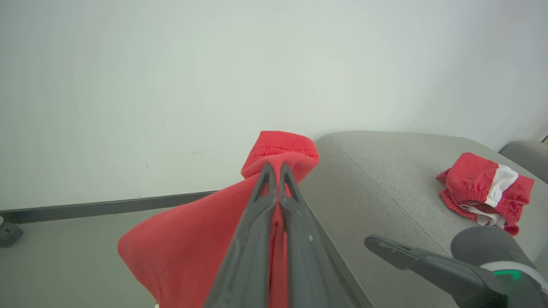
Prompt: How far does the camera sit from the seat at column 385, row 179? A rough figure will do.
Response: 0.50 meters from the camera.

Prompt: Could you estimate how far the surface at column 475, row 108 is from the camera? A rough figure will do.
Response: Close to 1.06 meters.

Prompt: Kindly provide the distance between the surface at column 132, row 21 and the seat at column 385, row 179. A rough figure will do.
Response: Around 0.62 meters, point to point.

